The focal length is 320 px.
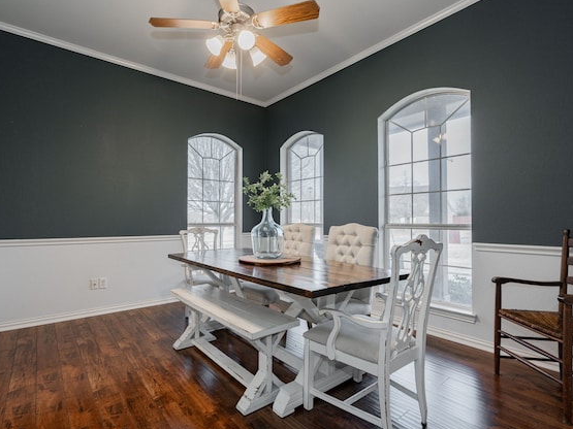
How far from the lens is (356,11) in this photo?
116 inches

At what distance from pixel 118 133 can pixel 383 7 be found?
313 centimetres

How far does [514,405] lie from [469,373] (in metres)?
0.38

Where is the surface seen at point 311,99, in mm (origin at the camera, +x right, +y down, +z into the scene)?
(330, -1579, 4376)

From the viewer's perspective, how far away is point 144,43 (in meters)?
3.38

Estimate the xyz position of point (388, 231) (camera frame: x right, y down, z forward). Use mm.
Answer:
(1122, 189, 3574)

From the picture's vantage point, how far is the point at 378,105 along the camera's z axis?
3.54 meters

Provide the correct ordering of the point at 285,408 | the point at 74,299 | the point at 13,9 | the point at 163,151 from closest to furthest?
the point at 285,408, the point at 13,9, the point at 74,299, the point at 163,151

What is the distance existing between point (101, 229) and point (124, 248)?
1.10ft

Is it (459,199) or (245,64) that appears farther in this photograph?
(245,64)

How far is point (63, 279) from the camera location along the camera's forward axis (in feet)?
10.8

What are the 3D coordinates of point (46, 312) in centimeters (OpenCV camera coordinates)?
(-251, 103, 318)

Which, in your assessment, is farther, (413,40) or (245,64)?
(245,64)

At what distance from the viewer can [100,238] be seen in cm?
353

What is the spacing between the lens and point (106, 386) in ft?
6.62

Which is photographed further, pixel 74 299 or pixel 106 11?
pixel 74 299

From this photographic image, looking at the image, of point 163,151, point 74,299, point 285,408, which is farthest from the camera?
point 163,151

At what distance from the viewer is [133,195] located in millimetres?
3817

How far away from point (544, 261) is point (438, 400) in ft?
4.41

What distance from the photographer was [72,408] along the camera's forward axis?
177 centimetres

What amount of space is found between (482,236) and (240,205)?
3.17 metres

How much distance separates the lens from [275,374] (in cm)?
224

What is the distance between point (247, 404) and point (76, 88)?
144 inches
